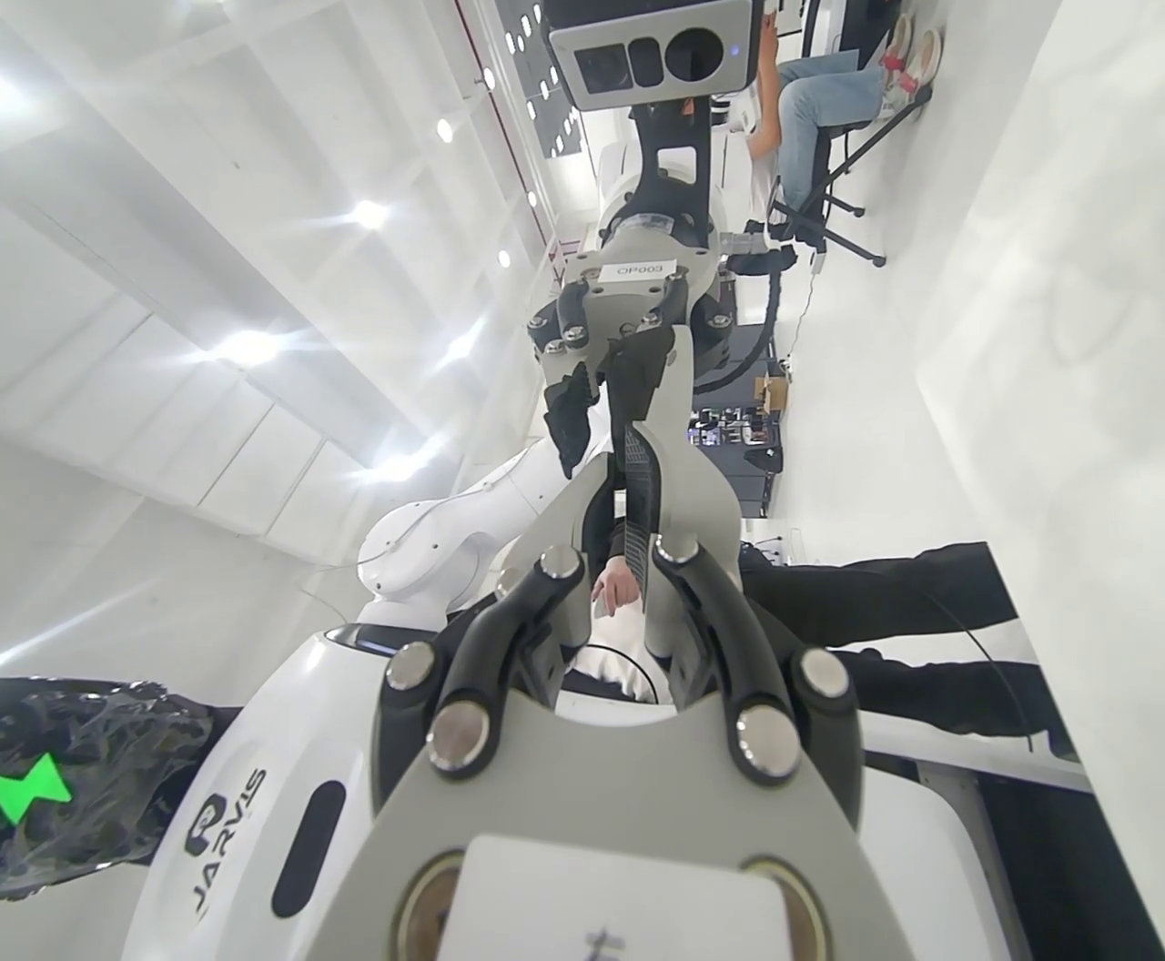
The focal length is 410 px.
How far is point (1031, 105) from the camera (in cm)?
23.9
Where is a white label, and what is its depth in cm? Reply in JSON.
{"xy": [528, 899], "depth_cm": 4.5}
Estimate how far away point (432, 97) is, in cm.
383.3
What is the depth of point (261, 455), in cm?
273.5
